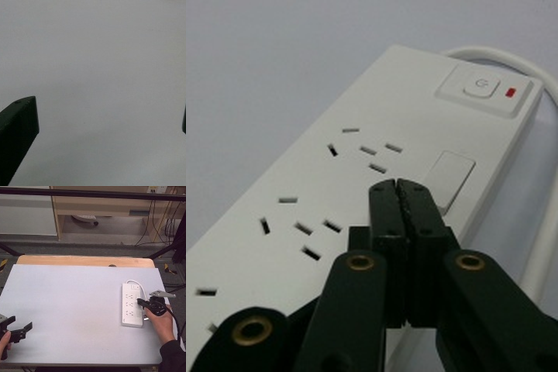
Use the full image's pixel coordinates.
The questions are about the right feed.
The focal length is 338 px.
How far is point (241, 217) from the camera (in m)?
0.132
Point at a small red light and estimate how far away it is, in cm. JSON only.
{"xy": [512, 93], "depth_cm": 15.2}
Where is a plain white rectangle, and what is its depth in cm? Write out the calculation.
Pixel: (451, 179)
Edge pixels: (430, 170), (459, 188)
Span in the image = √((459 − 430)² + (188 − 170)²) = 34 px
Real span ≈ 1.3 cm
Distance from the camera = focal length × real span / span in the image = 338 × 1.3 / 34 = 12.9 cm
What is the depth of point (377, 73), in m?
0.177
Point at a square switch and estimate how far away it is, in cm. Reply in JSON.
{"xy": [481, 87], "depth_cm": 15.6}
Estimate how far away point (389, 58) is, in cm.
18.4
